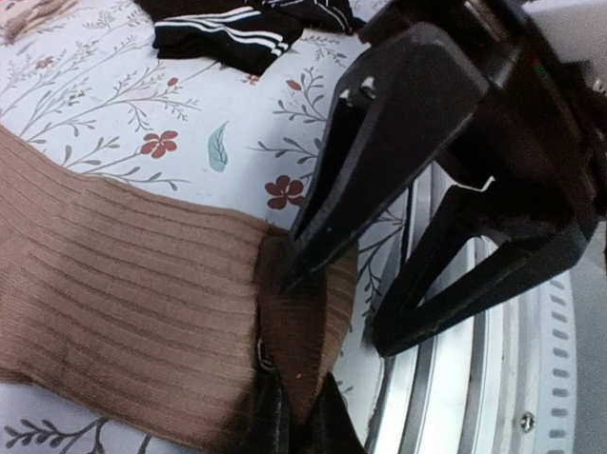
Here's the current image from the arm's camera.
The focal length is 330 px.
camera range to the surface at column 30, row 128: 12.2 centimetres
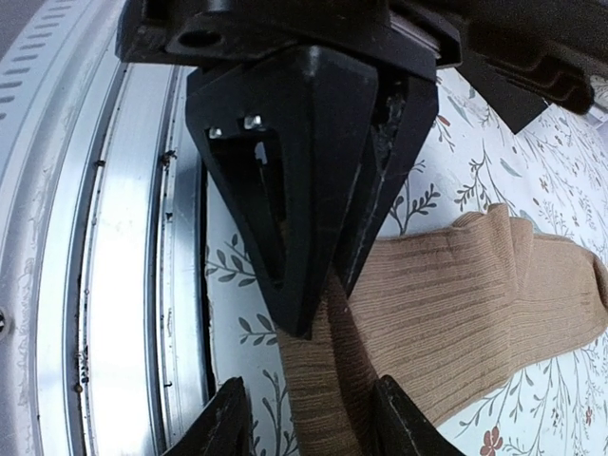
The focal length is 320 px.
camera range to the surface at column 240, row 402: 8.7 centimetres
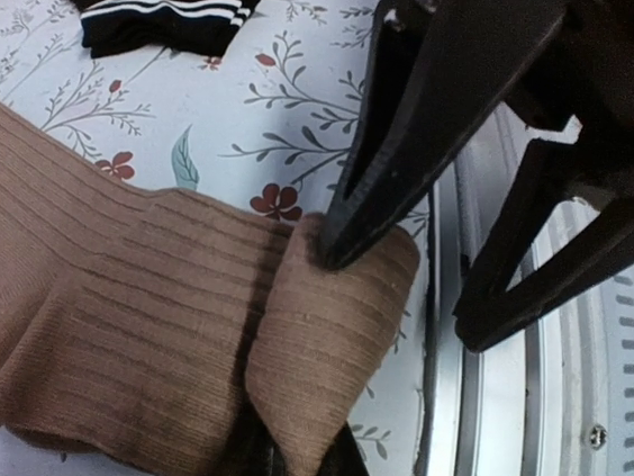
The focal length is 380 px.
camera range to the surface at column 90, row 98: 13.9 centimetres
